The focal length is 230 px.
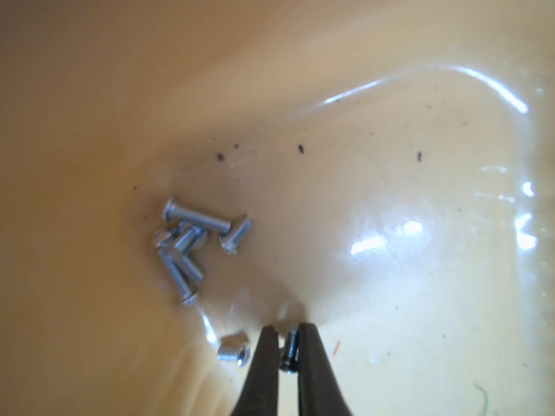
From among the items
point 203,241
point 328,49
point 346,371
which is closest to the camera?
point 328,49

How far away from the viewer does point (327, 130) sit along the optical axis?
0.077 meters

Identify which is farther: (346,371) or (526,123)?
(346,371)

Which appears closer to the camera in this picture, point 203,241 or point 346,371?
point 203,241

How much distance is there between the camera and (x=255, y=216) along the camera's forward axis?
0.087 metres

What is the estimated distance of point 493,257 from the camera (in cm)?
8.8

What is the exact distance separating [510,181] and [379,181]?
4.4 cm

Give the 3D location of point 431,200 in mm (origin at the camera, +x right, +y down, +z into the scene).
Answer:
(55, -2, 82)

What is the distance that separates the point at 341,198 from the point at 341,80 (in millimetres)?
36

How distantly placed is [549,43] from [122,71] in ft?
0.418

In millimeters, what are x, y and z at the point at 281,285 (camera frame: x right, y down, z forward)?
(2, 30, 96)

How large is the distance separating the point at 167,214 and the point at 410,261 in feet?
0.308

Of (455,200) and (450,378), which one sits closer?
(455,200)

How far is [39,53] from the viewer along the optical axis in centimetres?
7.4

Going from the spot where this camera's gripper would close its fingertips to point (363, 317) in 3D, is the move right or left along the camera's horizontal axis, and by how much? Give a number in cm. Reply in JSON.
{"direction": "right", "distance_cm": 3.5}

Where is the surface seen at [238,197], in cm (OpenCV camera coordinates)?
(-1.4, -0.4, 8.5)

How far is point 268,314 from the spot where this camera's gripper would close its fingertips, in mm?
10

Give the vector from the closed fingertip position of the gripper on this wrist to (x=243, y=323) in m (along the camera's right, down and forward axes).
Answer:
(-0.017, -0.002, 0.007)

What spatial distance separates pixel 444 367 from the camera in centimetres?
10.7

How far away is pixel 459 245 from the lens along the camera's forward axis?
0.087 meters

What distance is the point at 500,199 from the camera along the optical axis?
8.0 cm

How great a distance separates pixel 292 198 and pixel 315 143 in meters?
0.020

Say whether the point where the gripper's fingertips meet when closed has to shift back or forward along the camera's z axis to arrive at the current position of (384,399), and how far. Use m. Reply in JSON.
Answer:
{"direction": "forward", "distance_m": 0.020}

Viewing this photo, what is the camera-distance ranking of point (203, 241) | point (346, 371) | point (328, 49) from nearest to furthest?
point (328, 49) → point (203, 241) → point (346, 371)

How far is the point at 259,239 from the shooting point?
0.090 m

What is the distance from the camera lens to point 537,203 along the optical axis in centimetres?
8.0
